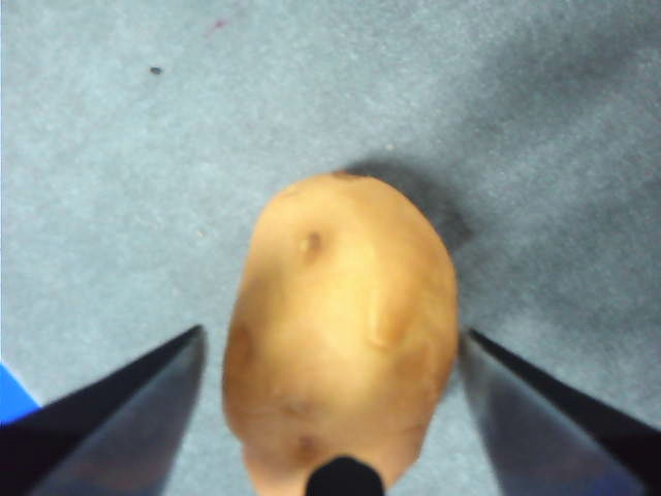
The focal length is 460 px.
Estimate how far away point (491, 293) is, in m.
0.152
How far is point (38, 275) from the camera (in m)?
0.167
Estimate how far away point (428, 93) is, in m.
0.141
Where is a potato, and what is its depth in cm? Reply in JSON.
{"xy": [341, 351], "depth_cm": 9.7}
